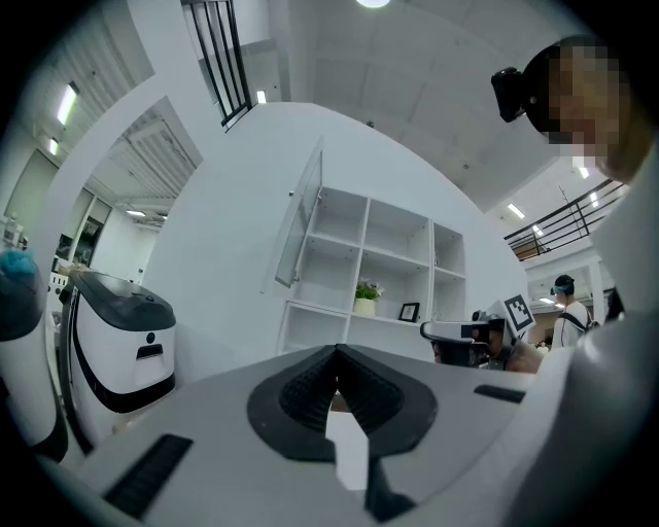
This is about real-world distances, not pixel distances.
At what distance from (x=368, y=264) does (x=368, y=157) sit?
1.079 metres

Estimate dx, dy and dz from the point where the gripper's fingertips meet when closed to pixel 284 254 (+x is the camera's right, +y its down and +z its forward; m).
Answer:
(-0.152, -0.086, 0.350)

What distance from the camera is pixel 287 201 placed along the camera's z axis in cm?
105.8

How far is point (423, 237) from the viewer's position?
870 millimetres

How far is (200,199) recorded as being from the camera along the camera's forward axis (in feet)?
3.309

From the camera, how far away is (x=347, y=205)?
3.027ft

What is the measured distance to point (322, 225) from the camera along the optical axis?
100.4 centimetres

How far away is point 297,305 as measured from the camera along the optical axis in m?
0.645

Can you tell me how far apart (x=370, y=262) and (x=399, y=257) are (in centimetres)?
18.2

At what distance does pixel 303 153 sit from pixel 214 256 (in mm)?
1123

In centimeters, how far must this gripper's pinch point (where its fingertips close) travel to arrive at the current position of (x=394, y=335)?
93.8

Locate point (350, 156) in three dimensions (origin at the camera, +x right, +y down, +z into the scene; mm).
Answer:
(169, -998, 1254)

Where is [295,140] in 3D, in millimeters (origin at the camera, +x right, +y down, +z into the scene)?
(-361, -1218, 1253)

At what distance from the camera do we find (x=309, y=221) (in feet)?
2.300

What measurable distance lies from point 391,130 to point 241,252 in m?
4.789

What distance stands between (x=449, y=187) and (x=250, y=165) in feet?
6.472

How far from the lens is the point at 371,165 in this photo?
4.113ft

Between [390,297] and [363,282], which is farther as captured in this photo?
[390,297]

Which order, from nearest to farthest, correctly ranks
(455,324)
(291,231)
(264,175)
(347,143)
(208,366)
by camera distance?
(455,324) < (291,231) < (208,366) < (264,175) < (347,143)

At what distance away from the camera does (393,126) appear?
3.151 metres

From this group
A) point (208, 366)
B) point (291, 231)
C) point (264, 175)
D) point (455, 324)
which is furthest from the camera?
point (264, 175)

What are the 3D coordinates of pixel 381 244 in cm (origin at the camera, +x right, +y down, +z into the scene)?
(33.6, -14.2, 102.6)

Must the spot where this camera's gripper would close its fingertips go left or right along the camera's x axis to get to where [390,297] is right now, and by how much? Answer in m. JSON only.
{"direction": "right", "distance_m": 0.358}

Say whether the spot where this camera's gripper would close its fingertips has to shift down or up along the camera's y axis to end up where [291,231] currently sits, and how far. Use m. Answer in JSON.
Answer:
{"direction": "up", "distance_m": 0.163}

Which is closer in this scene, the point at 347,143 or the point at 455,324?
the point at 455,324

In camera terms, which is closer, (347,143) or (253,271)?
(253,271)

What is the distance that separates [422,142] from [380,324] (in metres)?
4.876
